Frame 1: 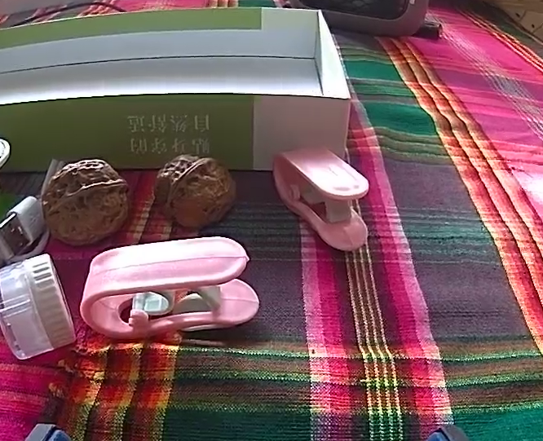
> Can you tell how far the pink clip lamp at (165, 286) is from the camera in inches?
about 5.1 inches
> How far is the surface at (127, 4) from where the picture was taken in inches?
about 18.7 inches
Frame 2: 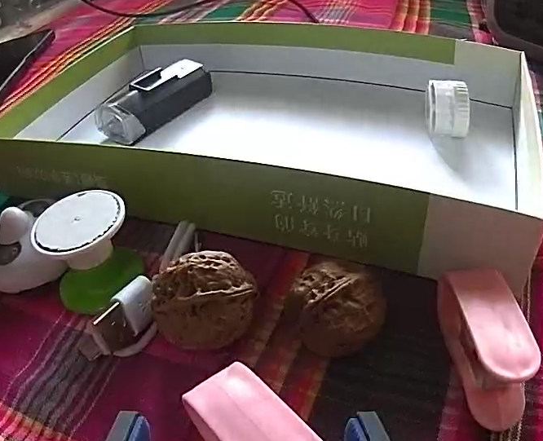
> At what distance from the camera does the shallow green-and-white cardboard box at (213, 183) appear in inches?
about 6.8 inches
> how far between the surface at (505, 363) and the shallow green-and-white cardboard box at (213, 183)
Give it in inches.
about 4.4 inches
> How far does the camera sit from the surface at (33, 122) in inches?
about 9.7 inches
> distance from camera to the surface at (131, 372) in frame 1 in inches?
about 5.1 inches
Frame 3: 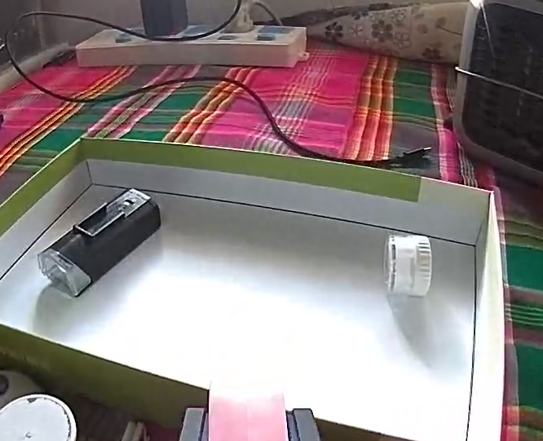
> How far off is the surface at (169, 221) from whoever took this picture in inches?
about 10.9 inches
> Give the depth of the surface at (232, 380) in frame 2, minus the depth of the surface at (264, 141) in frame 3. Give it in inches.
-9.0 inches
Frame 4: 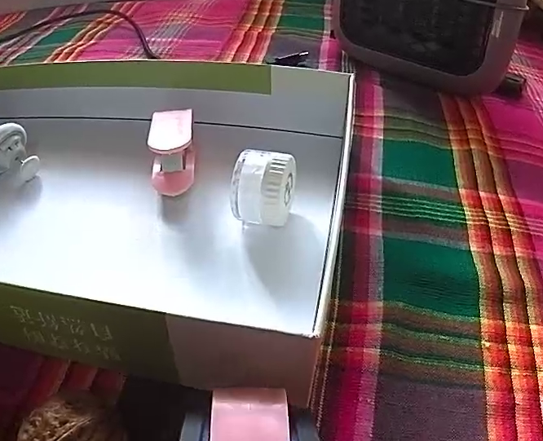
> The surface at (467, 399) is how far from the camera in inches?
about 5.5 inches
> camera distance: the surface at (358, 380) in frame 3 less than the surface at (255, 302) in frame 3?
yes
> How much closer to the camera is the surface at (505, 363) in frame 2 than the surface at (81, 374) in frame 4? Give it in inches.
1.2 inches
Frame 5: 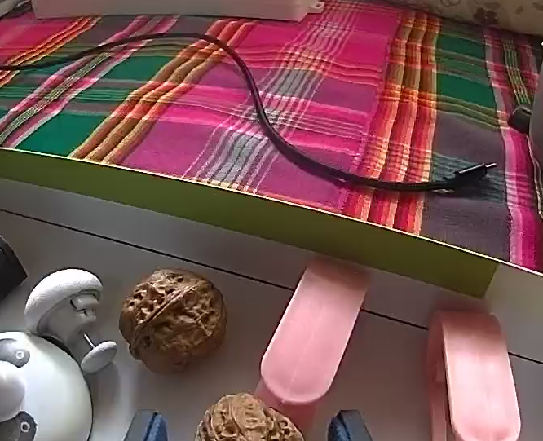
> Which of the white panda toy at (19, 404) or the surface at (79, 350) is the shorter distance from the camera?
the white panda toy at (19, 404)
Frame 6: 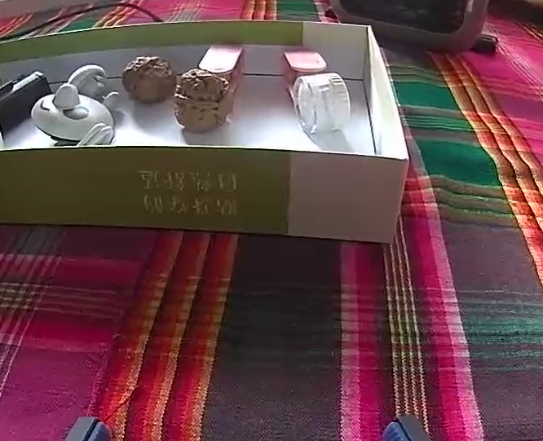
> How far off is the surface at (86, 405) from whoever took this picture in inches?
about 4.9 inches
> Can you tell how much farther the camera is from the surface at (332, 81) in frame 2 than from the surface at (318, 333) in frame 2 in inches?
about 5.9 inches
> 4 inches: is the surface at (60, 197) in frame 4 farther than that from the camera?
yes
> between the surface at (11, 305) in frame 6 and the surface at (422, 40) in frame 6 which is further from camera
the surface at (422, 40) in frame 6
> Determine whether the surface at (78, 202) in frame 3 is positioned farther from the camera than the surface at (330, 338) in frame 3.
yes
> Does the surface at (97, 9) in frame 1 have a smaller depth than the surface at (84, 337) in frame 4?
no
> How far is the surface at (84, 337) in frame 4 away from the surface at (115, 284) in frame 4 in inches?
about 1.6 inches
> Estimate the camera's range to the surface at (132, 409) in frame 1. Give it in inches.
about 4.7 inches
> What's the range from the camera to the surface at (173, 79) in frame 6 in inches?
about 10.3 inches
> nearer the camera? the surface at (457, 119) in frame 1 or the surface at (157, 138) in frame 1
the surface at (157, 138) in frame 1
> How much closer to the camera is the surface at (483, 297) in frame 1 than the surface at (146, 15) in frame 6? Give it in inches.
10.3 inches
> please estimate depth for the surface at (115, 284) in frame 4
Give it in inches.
about 6.7 inches
